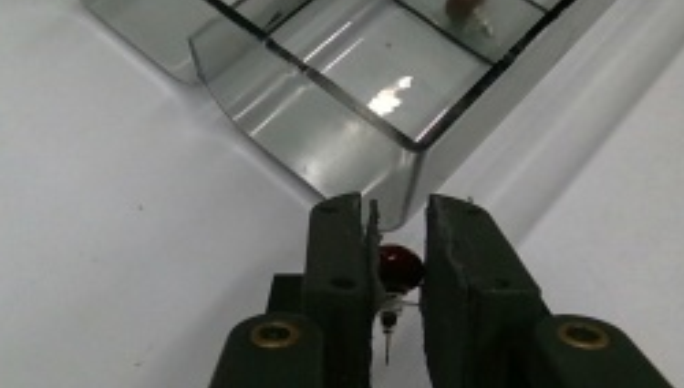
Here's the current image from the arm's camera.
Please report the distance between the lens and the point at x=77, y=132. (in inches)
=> around 6.1in
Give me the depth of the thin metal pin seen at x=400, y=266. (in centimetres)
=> around 9.9cm
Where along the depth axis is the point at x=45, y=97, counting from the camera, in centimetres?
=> around 15.9cm
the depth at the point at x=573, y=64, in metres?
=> around 0.168m
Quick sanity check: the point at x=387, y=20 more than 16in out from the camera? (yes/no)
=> no
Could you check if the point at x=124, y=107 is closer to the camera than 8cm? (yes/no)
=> no
